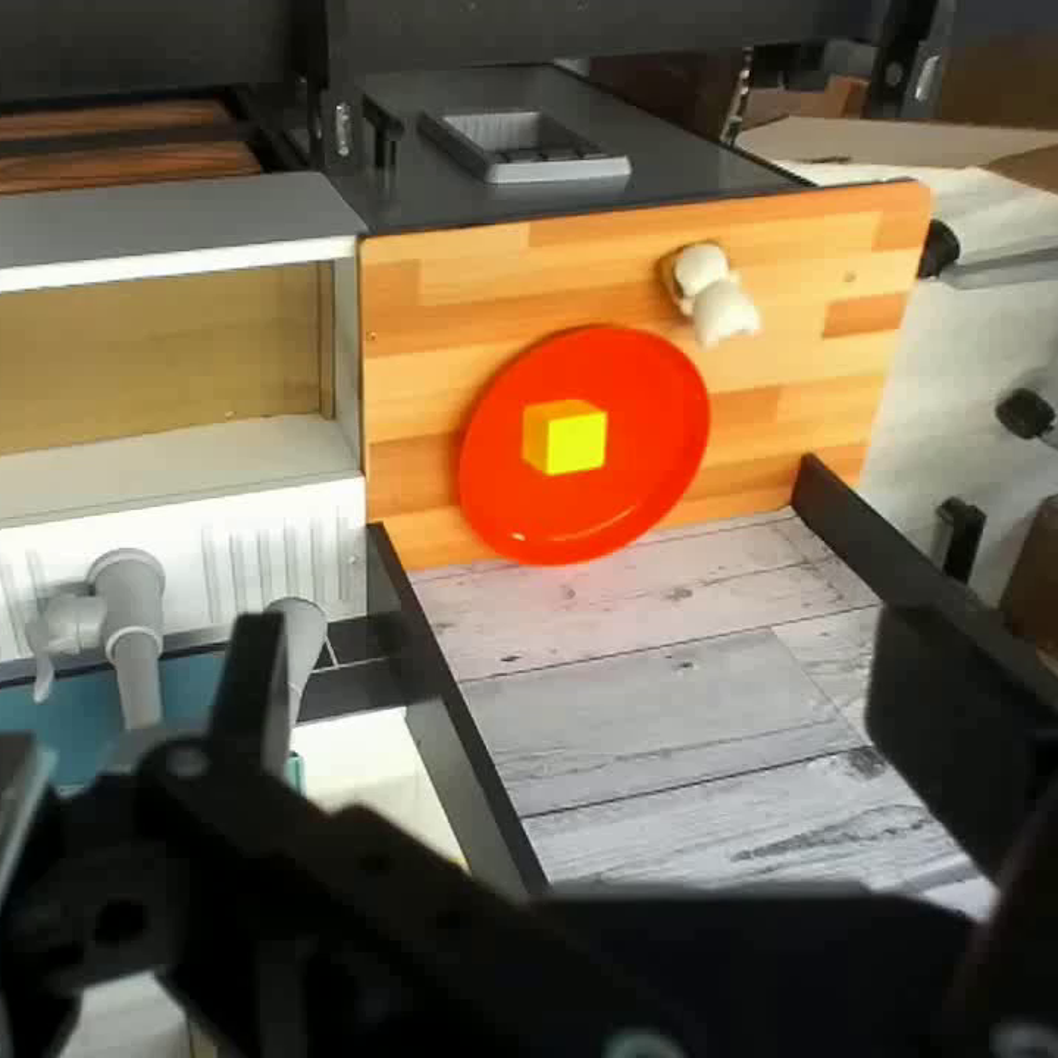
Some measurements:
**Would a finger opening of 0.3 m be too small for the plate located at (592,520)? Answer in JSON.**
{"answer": false}

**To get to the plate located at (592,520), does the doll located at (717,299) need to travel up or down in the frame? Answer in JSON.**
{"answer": "down"}

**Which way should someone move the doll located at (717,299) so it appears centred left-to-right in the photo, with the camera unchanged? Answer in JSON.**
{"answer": "left"}

